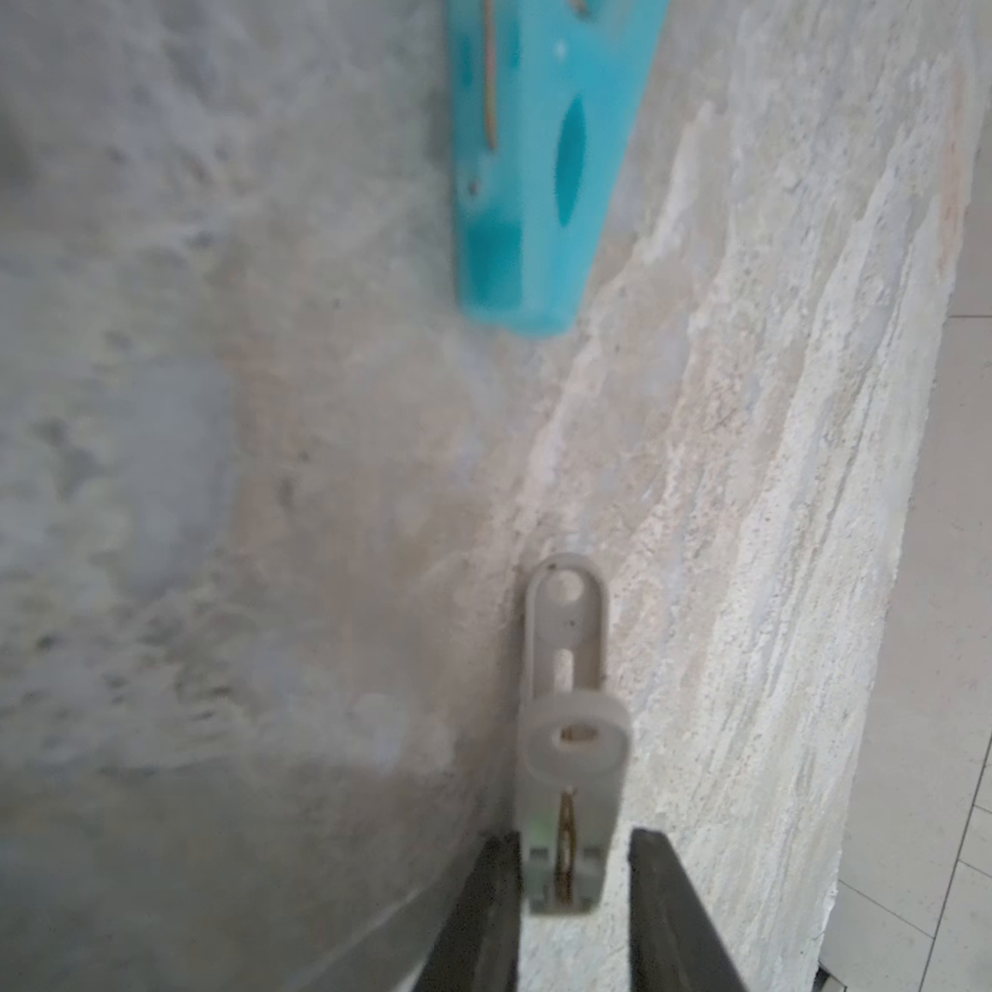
To line the gripper up with the teal peg located at (542, 160), it should move 0.00 m to the left and 0.09 m up.
